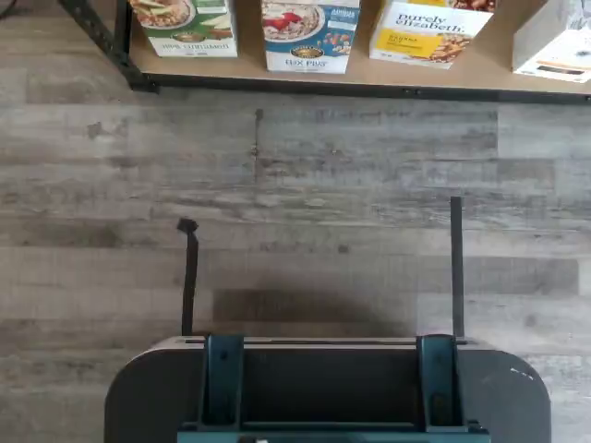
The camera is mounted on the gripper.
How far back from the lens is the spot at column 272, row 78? About 0.903m.
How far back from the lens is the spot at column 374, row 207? About 0.969m.
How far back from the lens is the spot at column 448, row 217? About 0.971m.
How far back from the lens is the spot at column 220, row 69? About 0.899m.
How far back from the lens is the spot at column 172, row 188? About 0.968m.
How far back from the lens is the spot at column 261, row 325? About 0.960m.
